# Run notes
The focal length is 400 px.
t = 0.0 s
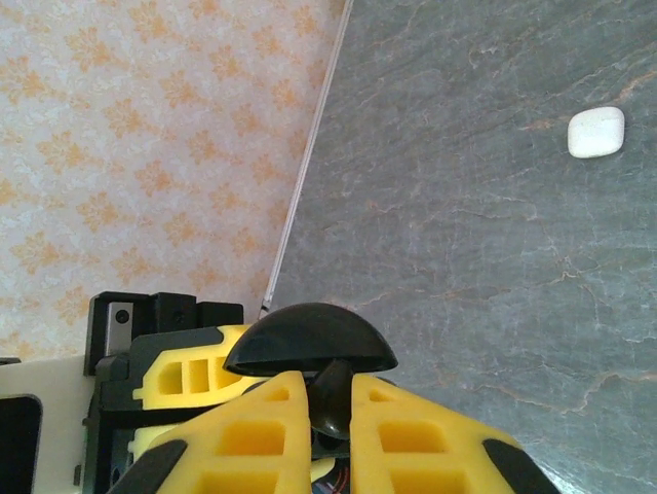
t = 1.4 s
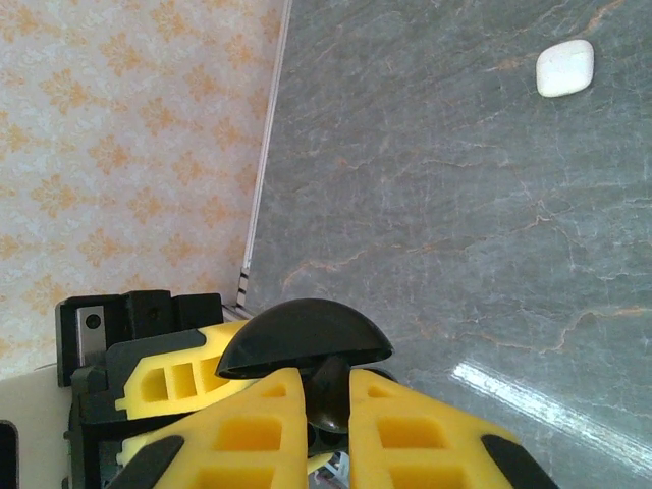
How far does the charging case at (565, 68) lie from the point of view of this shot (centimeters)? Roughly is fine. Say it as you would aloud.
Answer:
Thirty-five centimetres
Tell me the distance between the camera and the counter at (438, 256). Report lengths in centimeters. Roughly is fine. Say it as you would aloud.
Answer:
Forty-five centimetres
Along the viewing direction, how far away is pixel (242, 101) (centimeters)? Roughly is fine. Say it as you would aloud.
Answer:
Seventy-two centimetres
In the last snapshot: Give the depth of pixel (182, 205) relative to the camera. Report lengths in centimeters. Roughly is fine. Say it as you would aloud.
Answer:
Sixty-eight centimetres
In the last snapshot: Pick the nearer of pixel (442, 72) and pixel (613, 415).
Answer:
Pixel (613, 415)
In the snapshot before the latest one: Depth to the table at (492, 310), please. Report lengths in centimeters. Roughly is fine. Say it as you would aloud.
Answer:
Forty-three centimetres
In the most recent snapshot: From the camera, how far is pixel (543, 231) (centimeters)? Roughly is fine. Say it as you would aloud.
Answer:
Thirty-eight centimetres
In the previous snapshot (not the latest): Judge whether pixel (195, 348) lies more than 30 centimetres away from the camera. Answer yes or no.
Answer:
No
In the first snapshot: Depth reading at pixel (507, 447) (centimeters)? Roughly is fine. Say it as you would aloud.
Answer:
Six centimetres
